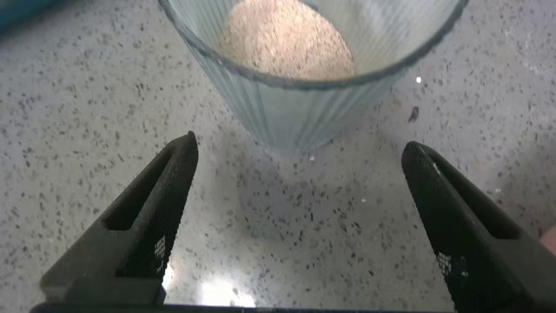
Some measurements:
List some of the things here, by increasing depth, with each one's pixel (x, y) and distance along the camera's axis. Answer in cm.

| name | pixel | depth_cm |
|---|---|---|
| ribbed glass cup | [383, 38] | 12.1 |
| brown powder | [285, 38] | 14.3 |

